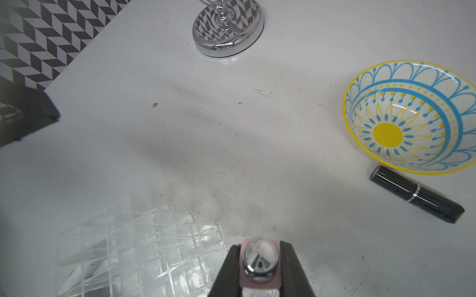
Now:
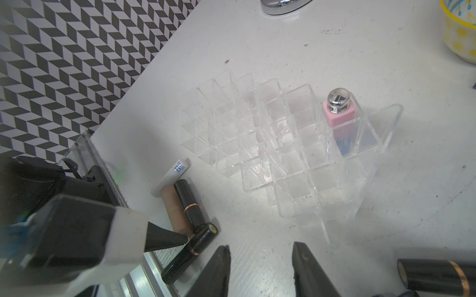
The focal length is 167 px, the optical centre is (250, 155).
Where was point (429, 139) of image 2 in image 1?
[340, 227]
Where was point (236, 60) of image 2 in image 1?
[166, 105]
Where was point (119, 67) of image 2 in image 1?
out of view
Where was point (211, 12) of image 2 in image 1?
[137, 29]
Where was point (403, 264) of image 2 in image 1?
out of view
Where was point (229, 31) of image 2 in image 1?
[159, 62]
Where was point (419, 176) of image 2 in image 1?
[332, 266]
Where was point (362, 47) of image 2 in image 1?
[289, 117]
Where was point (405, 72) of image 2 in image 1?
[323, 153]
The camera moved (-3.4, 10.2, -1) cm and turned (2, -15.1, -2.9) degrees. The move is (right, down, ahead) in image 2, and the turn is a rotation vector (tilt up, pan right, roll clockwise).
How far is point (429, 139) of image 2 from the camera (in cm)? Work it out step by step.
Same point in image 1: (340, 227)
Lens distortion: small
Corrected for the turn = (340, 227) rotated by (-2, 15.1, 2.9) degrees = (405, 257)
Shift in y = 257 − 139 = 118 px
Pixels from centre = 257 − 155 = 102 px
Depth = (focal length × move down − pixels from centre × move ahead) ÷ shift = (167 × 10.2 − 102 × (-1)) ÷ 118 = (1703.4 − (-102)) ÷ 118 = 1805.4 ÷ 118 = 15.3 cm
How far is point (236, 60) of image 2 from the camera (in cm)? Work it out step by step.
Same point in image 1: (166, 105)
Lens distortion: small, but non-square pixels can throw off triangulation
Estimated depth ≈ 33.5 cm
